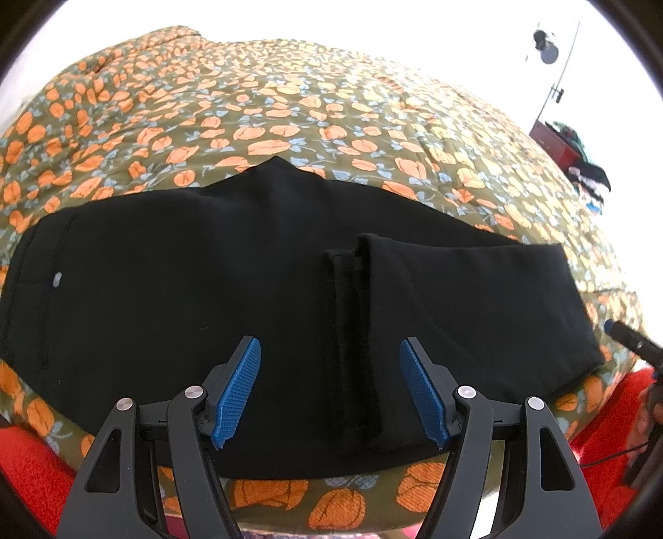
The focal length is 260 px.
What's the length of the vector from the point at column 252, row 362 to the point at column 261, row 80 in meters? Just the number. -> 0.659
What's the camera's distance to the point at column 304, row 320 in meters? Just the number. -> 0.159
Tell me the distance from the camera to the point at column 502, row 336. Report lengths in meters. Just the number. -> 0.161
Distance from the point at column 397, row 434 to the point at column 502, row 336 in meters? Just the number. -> 0.116
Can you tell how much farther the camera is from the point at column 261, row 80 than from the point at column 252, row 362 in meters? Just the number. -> 0.382
